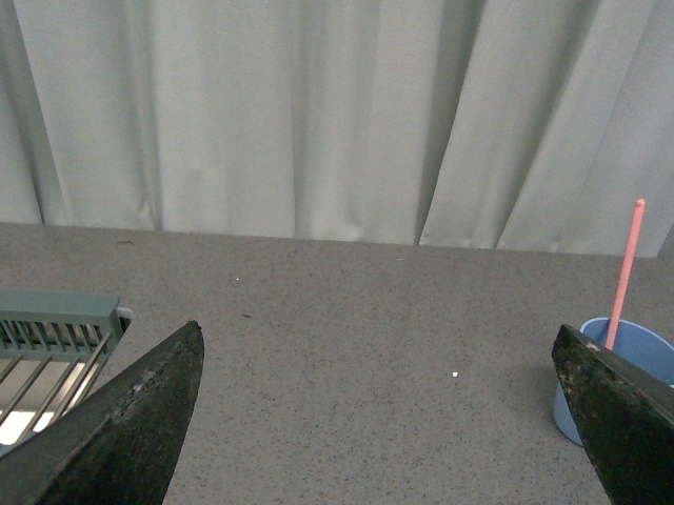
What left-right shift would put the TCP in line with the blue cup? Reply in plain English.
26.2 cm right, more or less.

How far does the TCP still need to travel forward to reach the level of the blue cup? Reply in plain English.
The blue cup is 20.7 cm ahead.

